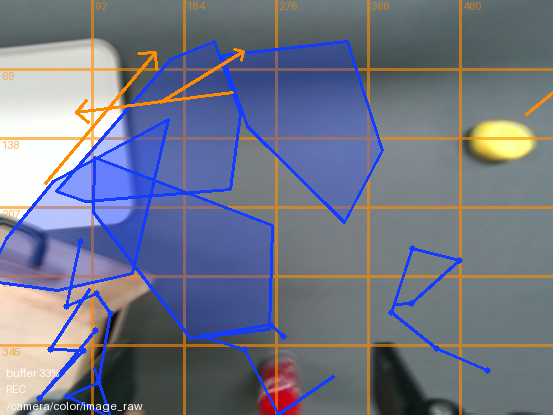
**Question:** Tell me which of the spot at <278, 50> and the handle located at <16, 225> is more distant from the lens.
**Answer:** the spot at <278, 50>

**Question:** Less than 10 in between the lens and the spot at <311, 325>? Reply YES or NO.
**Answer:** NO

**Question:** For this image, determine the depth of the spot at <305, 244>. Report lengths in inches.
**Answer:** 24.0 in

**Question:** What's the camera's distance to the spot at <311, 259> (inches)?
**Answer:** 24.1 in

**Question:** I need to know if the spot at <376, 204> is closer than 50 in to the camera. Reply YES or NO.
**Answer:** YES

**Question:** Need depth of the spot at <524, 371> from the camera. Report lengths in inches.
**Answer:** 24.4 in

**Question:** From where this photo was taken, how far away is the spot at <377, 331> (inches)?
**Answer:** 24.3 in

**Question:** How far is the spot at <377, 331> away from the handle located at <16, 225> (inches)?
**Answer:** 19.6 in

